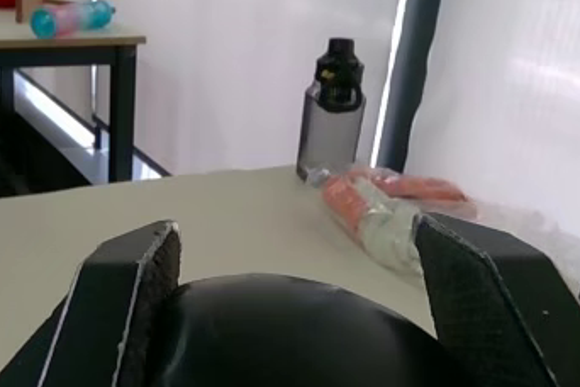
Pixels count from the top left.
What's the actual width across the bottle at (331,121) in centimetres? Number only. 8.3
